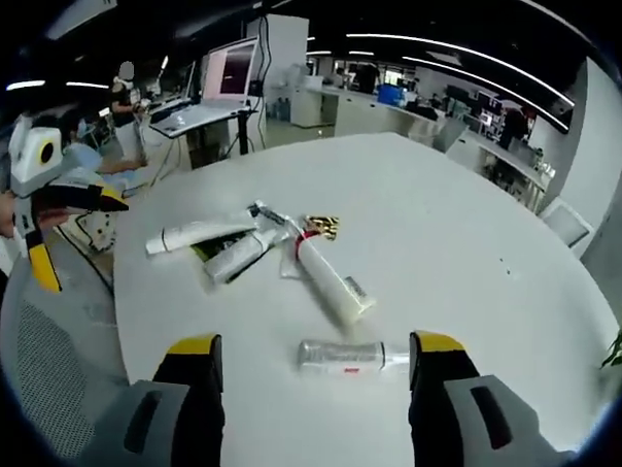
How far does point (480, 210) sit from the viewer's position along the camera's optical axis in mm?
471

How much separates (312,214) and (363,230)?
0.095 metres

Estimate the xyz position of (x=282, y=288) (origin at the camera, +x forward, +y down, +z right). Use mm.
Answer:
(272, 70, -37)

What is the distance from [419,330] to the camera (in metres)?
0.229

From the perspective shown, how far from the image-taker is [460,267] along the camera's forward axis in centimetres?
31.1

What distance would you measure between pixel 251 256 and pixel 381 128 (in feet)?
8.530

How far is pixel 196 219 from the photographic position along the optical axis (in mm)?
372

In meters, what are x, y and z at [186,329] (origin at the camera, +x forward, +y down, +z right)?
(0.213, 0.114, -0.150)

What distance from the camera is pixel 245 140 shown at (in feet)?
2.657

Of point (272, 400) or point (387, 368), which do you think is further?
point (387, 368)

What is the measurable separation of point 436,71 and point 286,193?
19.574 feet

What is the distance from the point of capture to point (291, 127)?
3.557 meters

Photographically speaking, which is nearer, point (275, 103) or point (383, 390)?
point (383, 390)

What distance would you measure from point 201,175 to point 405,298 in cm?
53.8

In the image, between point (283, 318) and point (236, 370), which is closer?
point (236, 370)

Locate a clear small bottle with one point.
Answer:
(344, 357)

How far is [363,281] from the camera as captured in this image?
28.6cm

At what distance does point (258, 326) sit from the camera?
0.230 meters
